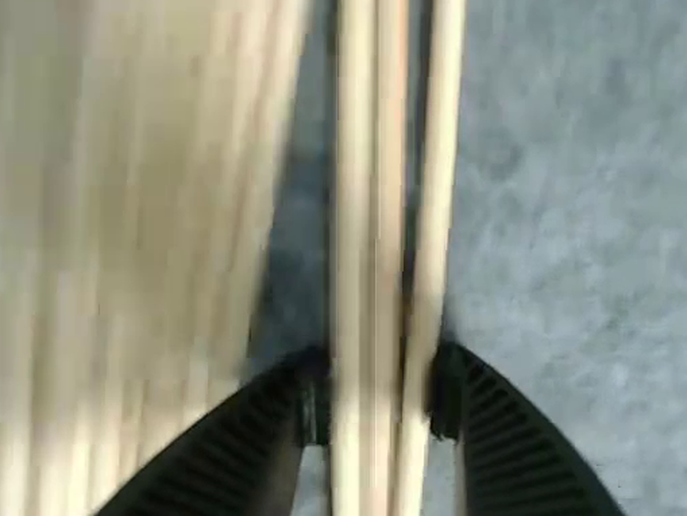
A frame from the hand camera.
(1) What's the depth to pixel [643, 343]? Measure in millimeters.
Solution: It's 124 millimeters away.
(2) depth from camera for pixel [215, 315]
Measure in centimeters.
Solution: Roughly 12.0 centimeters from the viewpoint.
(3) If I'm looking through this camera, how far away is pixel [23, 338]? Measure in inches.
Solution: I'd estimate 4.7 inches.
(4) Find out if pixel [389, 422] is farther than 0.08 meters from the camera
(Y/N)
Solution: Y.
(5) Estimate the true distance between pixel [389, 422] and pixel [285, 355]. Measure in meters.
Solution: Roughly 0.024 meters.
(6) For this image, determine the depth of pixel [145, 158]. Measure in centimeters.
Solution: Roughly 11.4 centimeters from the viewpoint.
